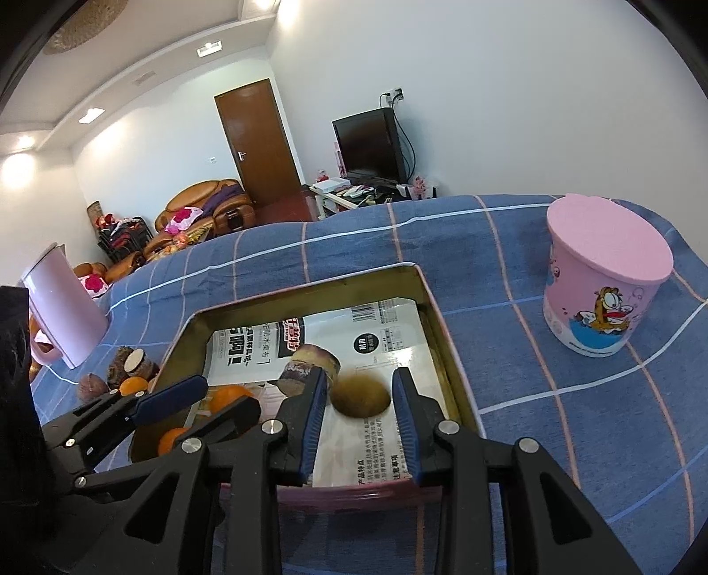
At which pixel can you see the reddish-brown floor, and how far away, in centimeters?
[283, 212], 336.5 centimeters

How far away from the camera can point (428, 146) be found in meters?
1.209

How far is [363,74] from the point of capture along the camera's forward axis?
1.305 meters

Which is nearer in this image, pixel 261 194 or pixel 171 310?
pixel 171 310

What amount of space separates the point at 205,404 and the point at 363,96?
78.41 inches

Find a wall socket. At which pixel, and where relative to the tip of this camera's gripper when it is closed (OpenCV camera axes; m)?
[395,95], offset (0.213, -1.206, 1.051)

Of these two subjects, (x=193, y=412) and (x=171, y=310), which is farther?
(x=171, y=310)

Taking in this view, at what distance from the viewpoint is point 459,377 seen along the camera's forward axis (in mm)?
115

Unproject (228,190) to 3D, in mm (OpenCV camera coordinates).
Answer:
(-1675, -1492, 3041)

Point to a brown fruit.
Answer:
[361, 396]

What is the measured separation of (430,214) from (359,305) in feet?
0.350

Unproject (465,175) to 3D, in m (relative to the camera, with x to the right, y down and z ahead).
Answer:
(0.503, -0.600, 1.087)

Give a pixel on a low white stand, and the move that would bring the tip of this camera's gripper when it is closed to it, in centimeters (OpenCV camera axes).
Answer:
(338, 199), offset (-12.7, -74.8, 160.8)

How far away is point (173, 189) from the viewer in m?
3.146

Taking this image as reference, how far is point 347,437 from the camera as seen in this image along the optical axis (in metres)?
0.147

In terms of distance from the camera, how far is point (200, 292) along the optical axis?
288 millimetres

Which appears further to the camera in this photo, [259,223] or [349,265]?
[259,223]

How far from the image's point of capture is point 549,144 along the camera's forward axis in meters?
0.622

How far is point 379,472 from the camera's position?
12.6cm

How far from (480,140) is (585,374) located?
1116mm

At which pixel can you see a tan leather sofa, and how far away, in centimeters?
(193, 196), 305.8 centimeters

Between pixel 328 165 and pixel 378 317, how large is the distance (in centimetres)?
295.3
